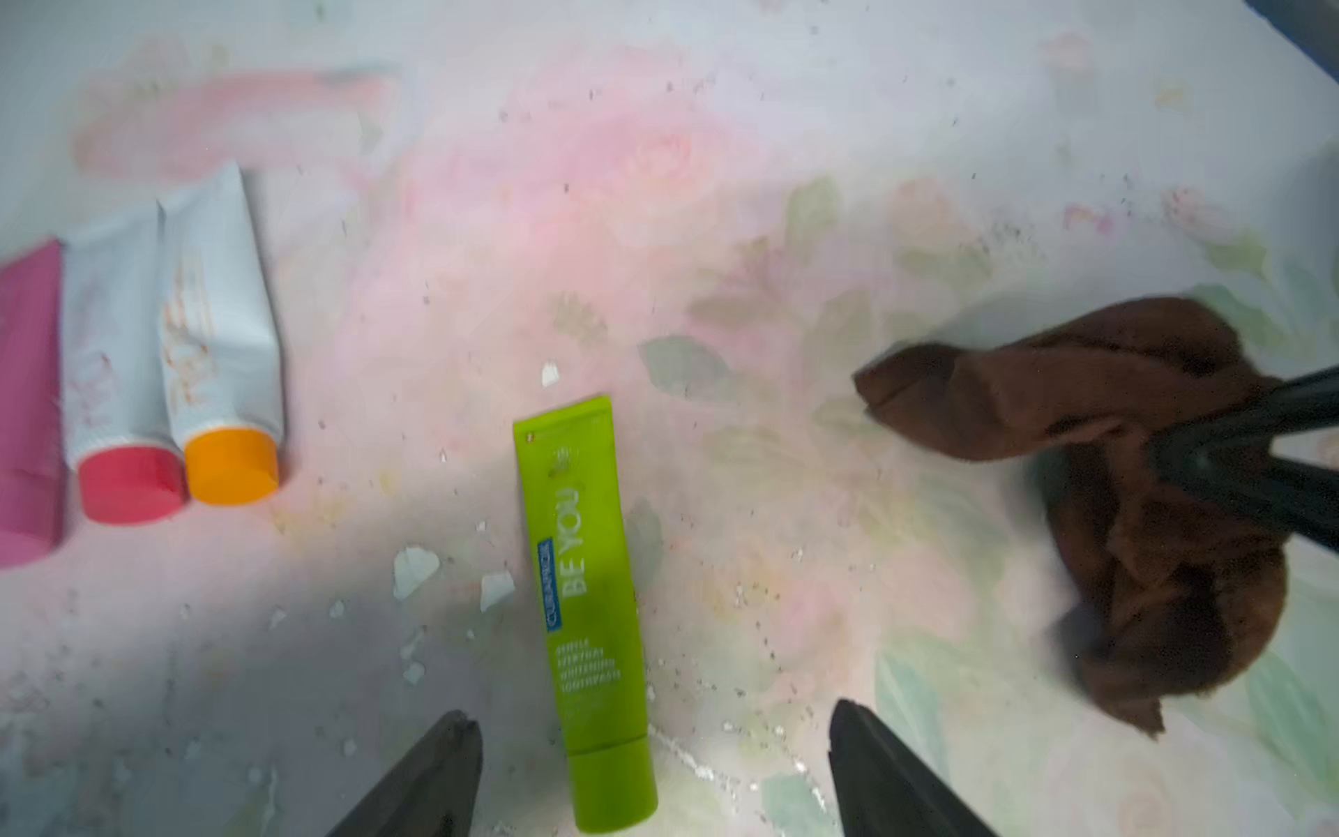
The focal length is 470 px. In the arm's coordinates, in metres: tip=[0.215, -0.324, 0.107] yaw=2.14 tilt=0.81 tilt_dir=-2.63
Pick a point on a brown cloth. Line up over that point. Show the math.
Brown cloth: pixel (1178, 570)
Spot straight below the gripper: (644, 669)
Offset right in the image ≈ 0.185 m
Offset up in the image ≈ 0.030 m
Image right, in the arm's axes = (cos(yaw), sin(yaw)) = (cos(2.14), sin(2.14)) = (-0.539, 0.842)
Image up, in the arm's axes = (-sin(yaw), cos(yaw)) = (-0.842, -0.539)
Move = offset right × image right + offset up × image up = 0.185 × (-0.539, 0.842) + 0.030 × (-0.842, -0.539) = (-0.125, 0.140) m
New position = tip + move = (0.215, -0.324) + (-0.125, 0.140) = (0.090, -0.184) m
Distance to move = √((-0.125)² + 0.140²) = 0.188 m
Lined up already (within 0.02 m)? 0.188 ≥ 0.02, so no
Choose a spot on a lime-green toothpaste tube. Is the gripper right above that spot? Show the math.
Lime-green toothpaste tube: pixel (565, 440)
Spot straight below the gripper: (644, 669)
Offset right in the image ≈ -0.033 m
Offset up in the image ≈ 0.082 m
Image right, in the arm's axes = (cos(yaw), sin(yaw)) = (cos(2.14), sin(2.14)) = (-0.539, 0.842)
Image up, in the arm's axes = (-sin(yaw), cos(yaw)) = (-0.842, -0.539)
Move = offset right × image right + offset up × image up = -0.033 × (-0.539, 0.842) + 0.082 × (-0.842, -0.539) = (-0.051, -0.072) m
New position = tip + move = (0.215, -0.324) + (-0.051, -0.072) = (0.164, -0.396) m
Distance to move = √((-0.051)² + (-0.072)²) = 0.088 m
Lined up (within 0.02 m)? 0.088 ≥ 0.02, so no
